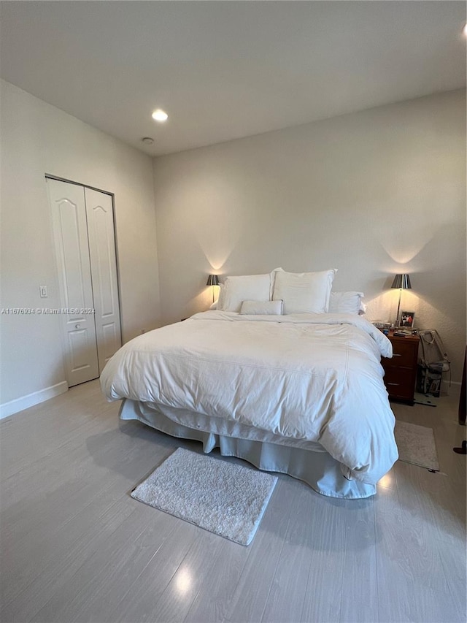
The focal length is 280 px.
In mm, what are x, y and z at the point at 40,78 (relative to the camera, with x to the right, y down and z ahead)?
(-1572, -1896, 2299)

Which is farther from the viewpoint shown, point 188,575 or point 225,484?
point 225,484

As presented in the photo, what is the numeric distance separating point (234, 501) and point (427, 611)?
33.1 inches

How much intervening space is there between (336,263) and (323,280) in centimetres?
45

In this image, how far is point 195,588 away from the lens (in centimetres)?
110

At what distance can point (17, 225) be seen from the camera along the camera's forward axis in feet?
8.01

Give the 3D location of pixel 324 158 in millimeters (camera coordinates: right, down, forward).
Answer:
(1002, -1682, 3113)

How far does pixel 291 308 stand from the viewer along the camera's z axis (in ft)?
9.30

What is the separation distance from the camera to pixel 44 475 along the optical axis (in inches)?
67.5

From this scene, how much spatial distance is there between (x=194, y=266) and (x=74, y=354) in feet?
6.11

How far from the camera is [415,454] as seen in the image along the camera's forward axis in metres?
1.86

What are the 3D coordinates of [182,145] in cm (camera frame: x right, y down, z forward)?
(-65, -212, 362)

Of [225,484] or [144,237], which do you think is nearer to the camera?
[225,484]

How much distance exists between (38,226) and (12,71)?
45.7 inches

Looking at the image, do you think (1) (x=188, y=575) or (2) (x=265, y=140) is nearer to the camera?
(1) (x=188, y=575)

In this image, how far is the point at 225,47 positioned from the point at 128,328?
9.96 ft

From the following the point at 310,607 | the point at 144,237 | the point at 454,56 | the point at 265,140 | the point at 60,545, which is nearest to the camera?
the point at 310,607

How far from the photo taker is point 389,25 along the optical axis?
6.07 feet

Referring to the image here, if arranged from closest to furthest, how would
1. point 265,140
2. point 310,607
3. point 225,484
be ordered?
point 310,607 < point 225,484 < point 265,140

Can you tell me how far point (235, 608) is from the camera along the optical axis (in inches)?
40.6

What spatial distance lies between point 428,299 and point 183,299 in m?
2.99

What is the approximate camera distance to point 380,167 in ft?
9.48

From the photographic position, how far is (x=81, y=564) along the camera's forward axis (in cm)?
120
